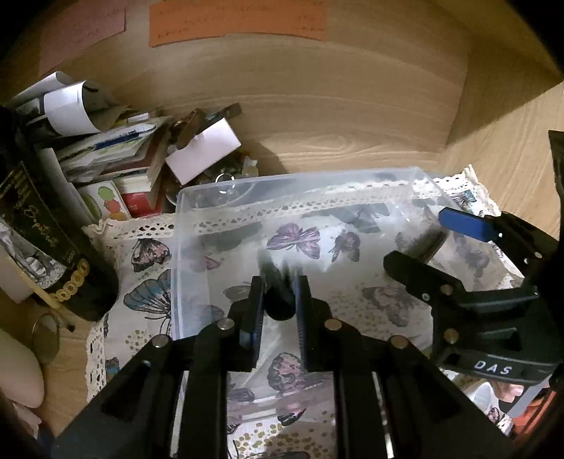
Camera-to-point <281, 162> range? In cm, please. 30.5
Which sits further from the lens, point <342, 149> or point <421, 311>? point <342, 149>
Which is closer to where the photo was taken from, point <301, 214> or point <277, 256>? point <277, 256>
Say the depth of point <323, 320>. In cm, please. 8.1
From the camera, how far is point <132, 341>? In cm, please. 13.3
